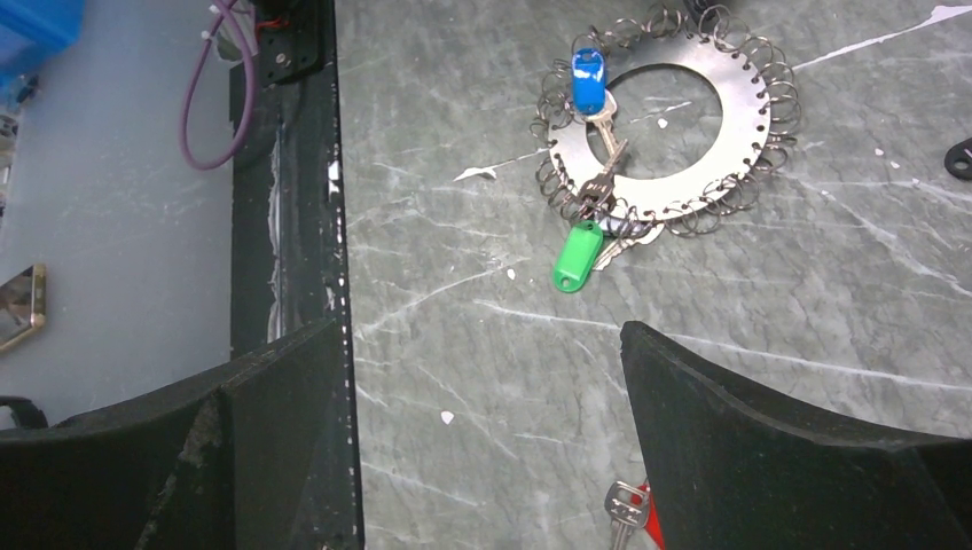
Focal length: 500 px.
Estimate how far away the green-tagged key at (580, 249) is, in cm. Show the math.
Actual span ≈ 5.1 cm
Edge pixels: (561, 291), (594, 221)
Span in pixels = sqrt((594 - 561)^2 + (291 - 221)^2) = 77 px
Distance = focal length * actual span / span in pixels = 500 * 5.1 / 77 = 33.1 cm
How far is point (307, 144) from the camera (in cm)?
44.6
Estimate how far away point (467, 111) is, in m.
0.392
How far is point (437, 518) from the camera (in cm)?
32.3
